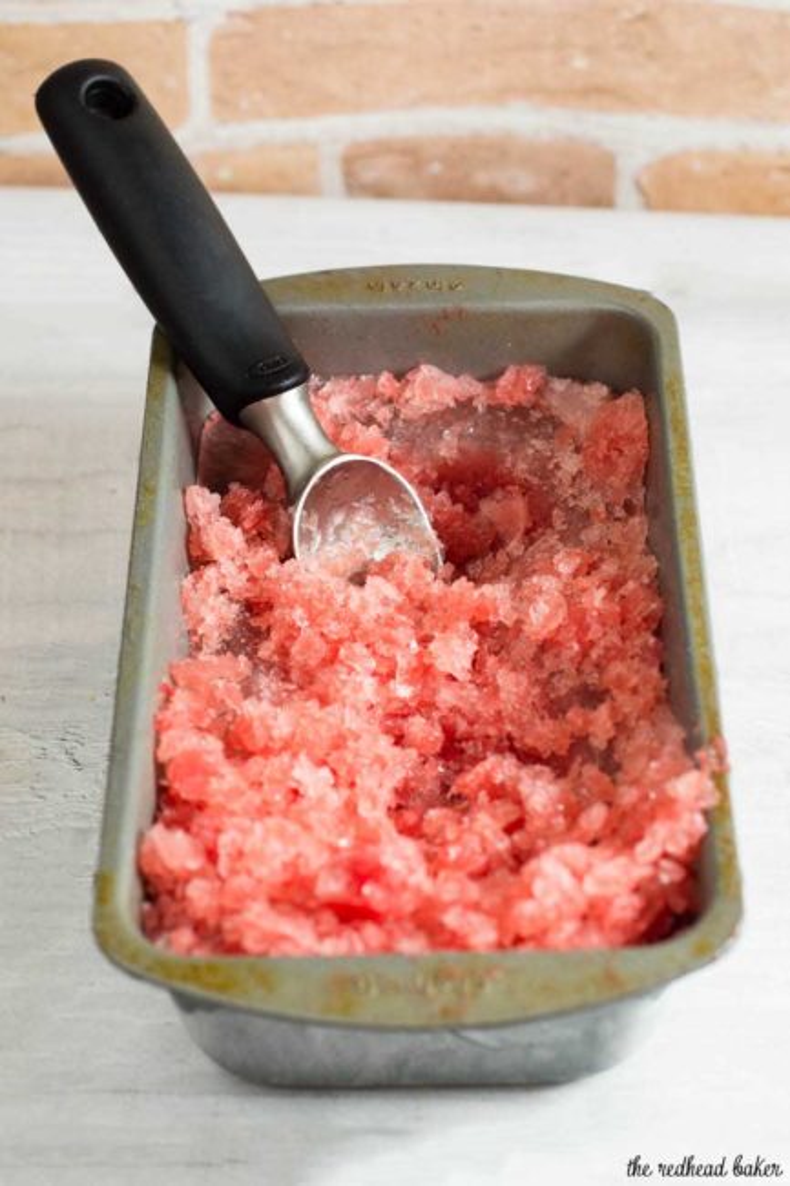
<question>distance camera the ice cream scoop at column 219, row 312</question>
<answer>Close to 66.7 centimetres.</answer>
